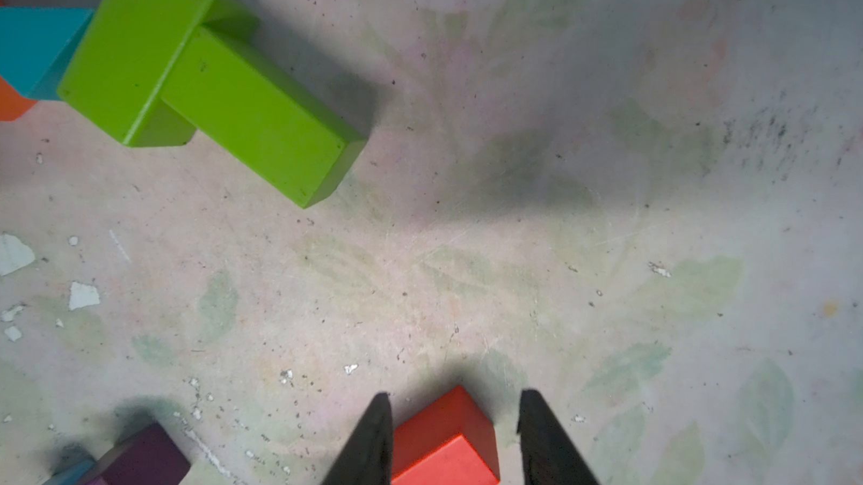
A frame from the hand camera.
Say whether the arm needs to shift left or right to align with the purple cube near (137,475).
Left
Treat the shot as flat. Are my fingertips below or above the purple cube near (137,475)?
Above
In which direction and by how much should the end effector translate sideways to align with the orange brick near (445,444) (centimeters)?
0.1 cm left
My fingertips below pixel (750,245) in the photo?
Yes
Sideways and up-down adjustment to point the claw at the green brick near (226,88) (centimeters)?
7.7 cm left, 6.3 cm up
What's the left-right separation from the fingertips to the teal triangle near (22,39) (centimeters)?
14.6 cm left
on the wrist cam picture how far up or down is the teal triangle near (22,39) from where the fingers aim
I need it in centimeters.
7.7 cm up
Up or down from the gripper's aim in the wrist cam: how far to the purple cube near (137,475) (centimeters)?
9.3 cm down
